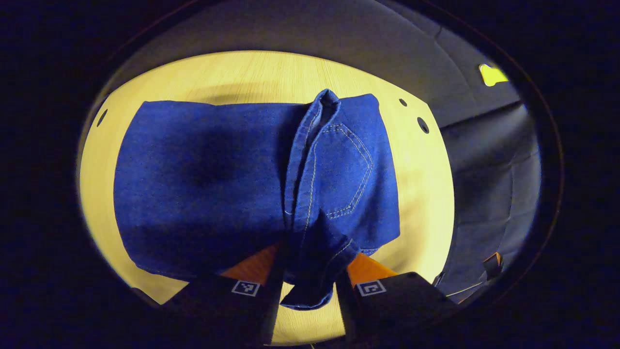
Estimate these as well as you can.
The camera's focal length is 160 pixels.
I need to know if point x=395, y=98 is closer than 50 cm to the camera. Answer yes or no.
yes
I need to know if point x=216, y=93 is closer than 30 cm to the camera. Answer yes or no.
yes
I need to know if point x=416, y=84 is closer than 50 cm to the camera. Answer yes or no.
yes
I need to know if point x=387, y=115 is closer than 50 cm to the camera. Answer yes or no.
yes
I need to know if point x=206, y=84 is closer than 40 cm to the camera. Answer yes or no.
yes
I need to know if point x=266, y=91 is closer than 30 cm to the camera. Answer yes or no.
yes
